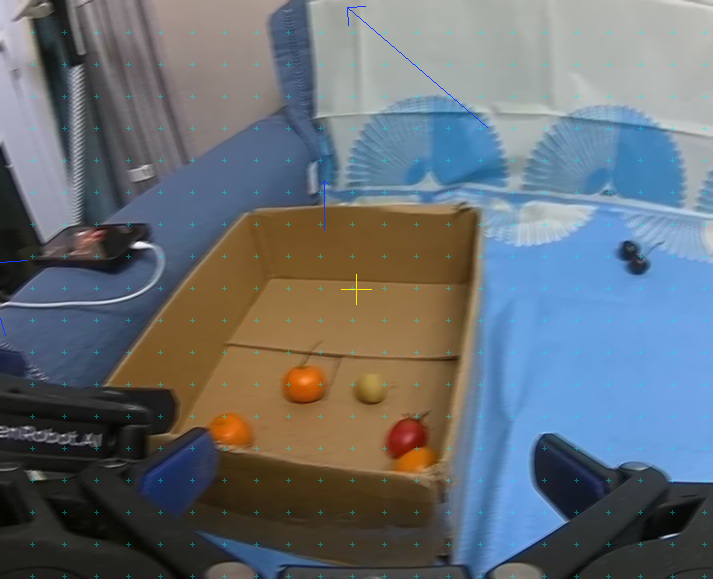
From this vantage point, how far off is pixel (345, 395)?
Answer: 45.8 centimeters.
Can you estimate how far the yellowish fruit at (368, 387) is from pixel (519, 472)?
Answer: 15.7 centimeters.
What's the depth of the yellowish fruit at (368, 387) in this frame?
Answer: 43.9 centimeters.
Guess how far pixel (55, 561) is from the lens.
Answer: 5.1 centimeters.
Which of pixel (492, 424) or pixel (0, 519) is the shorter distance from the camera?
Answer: Pixel (0, 519).
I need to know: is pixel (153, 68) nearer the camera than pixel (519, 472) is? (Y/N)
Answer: N.
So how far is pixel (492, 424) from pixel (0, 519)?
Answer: 41.5 centimeters.
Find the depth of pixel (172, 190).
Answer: 64.1 centimeters.
